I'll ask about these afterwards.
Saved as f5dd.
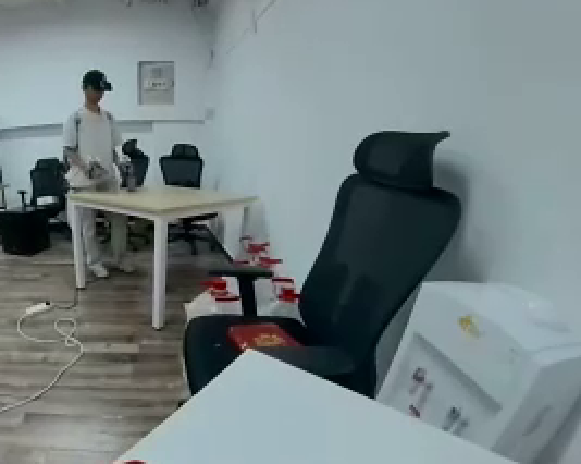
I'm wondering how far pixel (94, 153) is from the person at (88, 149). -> roughly 0.06 m
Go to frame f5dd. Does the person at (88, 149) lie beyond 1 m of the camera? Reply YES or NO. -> YES
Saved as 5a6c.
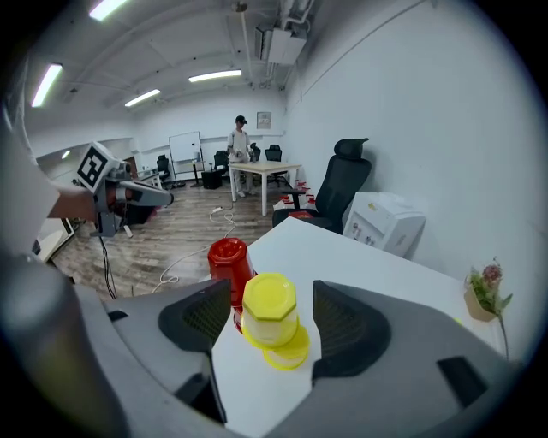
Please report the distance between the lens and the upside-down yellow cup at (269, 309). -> roughly 0.08 m
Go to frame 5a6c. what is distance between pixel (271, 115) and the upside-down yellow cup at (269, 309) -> roughly 4.95 m
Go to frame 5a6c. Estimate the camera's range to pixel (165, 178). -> roughly 3.71 m
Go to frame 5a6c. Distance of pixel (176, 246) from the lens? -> roughly 1.41 m
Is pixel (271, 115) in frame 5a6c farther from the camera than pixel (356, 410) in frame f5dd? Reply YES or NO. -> YES
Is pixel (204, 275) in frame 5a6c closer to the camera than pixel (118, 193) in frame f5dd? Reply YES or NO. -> YES
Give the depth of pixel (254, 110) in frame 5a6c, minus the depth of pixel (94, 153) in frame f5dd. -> 1.23 m
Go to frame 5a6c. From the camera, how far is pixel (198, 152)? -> roughly 3.66 m
